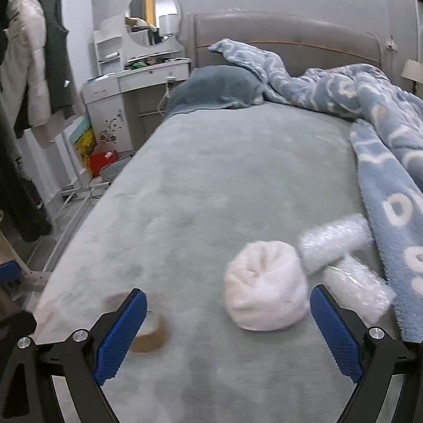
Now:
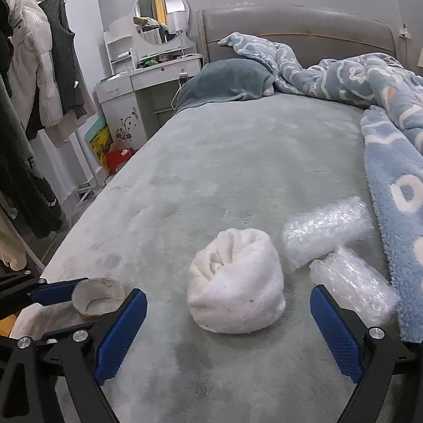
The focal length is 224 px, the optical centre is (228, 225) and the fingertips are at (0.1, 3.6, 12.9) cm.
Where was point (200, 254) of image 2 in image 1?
[235, 264]
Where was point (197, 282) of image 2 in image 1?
[240, 289]
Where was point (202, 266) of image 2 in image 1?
[241, 274]
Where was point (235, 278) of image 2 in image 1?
[276, 283]
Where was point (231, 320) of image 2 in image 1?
[272, 319]
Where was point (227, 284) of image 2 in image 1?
[269, 289]
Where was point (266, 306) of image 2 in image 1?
[297, 305]
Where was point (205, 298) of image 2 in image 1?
[252, 302]
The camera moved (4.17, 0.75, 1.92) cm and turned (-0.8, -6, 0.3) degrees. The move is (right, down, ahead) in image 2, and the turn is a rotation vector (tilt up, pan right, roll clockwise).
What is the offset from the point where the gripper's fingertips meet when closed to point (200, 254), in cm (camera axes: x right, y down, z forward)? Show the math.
Same point in image 1: (235, 264)
Lens distortion: small
Without the rotation = (235, 264) rotated by (0.8, 6, -0.3) degrees = (259, 261)
Parallax in x = 259 - 200 = 59 px
Pixels from centre = 259 - 228 = 31 px
Depth = (focal length * move right - pixels from centre * move ahead) / parallax = (224 * 4.17 - 31 * 1.92) / 59 = (934.08 - 59.52) / 59 = 874.56 / 59 = 14.8 cm
Right of the camera = (x - centre x) * depth / focal length = (200 - 228) * 14.8 / 224 = -1.9 cm
Down from the camera = (y - centre y) * depth / focal length = (254 - 225) * 14.8 / 224 = 1.9 cm
From the fingertips = (right, down, depth) - fingertips = (-1.9, 1.9, 14.8) - (0.1, 3.6, 12.9) = (-2.0, -1.7, 1.9) cm
Would the fingertips close on that exact spot? no
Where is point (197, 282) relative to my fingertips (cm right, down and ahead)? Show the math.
Same point in image 1: (240, 289)
Lens distortion: small
Without the rotation = (240, 289) rotated by (0.8, 6, -0.3) degrees = (264, 286)
Parallax in x = 264 - 197 = 67 px
Pixels from centre = 264 - 228 = 36 px
Depth = (focal length * move right - pixels from centre * move ahead) / parallax = (224 * 4.17 - 36 * 1.92) / 67 = (934.08 - 69.12) / 67 = 864.96 / 67 = 12.9 cm
Right of the camera = (x - centre x) * depth / focal length = (197 - 228) * 12.9 / 224 = -1.8 cm
Down from the camera = (y - centre y) * depth / focal length = (282 - 225) * 12.9 / 224 = 3.3 cm
From the fingertips = (right, down, depth) - fingertips = (-1.8, 3.3, 12.9) - (0.1, 3.6, 12.9) = (-1.9, -0.3, 0.0) cm
Would the fingertips close on that exact spot? yes
